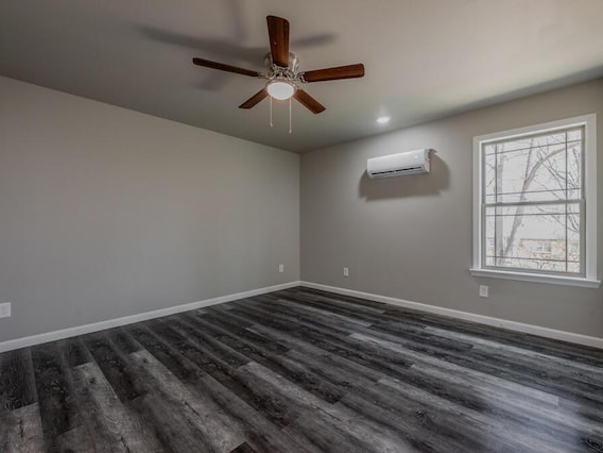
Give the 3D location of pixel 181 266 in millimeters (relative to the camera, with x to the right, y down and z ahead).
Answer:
(-1553, 516, 3840)

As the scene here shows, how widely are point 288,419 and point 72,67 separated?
3.19m

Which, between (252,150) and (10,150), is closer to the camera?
(10,150)

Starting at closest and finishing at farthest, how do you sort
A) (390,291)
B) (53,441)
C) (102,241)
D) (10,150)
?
(53,441)
(10,150)
(102,241)
(390,291)

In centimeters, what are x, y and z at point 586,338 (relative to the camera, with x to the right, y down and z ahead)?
(263, 103, 265)

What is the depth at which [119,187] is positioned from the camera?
11.0ft

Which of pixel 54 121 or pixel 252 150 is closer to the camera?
pixel 54 121

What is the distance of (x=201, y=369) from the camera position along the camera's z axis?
2.31m

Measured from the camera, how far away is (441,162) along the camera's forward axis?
11.8ft

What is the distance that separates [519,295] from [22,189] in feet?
16.4

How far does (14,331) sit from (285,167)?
153 inches

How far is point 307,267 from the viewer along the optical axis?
207 inches

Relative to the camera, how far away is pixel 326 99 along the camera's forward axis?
305 centimetres

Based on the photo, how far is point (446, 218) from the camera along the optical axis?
3.56 metres

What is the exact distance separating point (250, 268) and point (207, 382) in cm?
253

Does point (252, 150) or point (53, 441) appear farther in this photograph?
point (252, 150)

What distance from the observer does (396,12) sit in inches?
73.1

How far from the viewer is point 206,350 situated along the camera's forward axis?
105 inches

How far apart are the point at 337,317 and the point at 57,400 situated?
258 centimetres

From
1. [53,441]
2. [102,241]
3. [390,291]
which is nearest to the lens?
[53,441]

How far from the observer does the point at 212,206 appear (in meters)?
4.17

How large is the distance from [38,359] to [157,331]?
928 mm

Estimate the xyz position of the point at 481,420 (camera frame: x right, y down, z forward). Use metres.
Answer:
(1.04, 1.12, 1.67)
